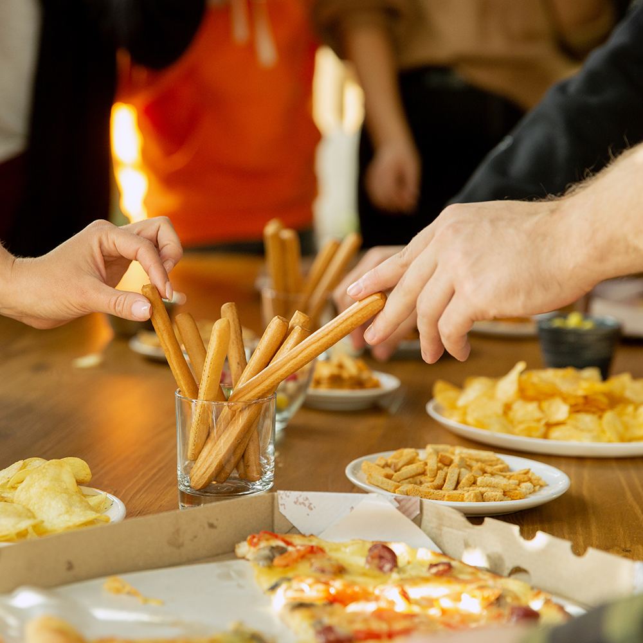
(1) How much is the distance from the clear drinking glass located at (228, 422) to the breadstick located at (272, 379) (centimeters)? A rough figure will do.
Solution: Best guess: 5 cm.
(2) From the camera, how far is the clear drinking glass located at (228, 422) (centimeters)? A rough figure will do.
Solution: About 92 cm from the camera.
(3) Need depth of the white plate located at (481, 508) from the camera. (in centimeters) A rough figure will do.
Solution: 95 cm.
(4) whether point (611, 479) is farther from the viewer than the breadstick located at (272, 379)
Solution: yes
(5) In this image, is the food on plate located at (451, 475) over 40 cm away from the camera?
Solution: yes
